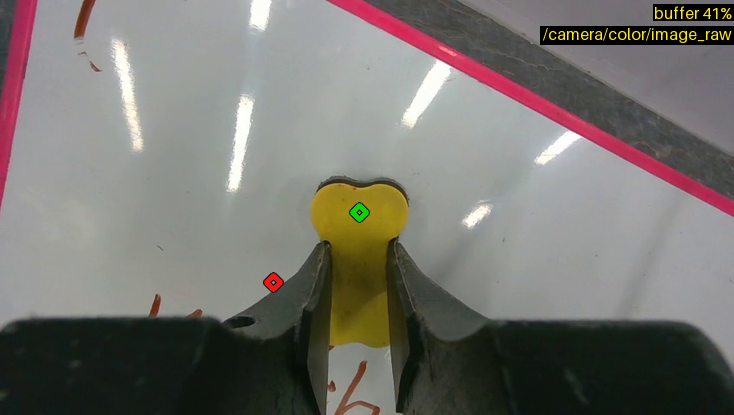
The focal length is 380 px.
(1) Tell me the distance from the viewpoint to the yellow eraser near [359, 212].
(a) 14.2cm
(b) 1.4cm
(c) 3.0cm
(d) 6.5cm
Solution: a
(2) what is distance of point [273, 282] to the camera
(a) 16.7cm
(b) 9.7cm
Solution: a
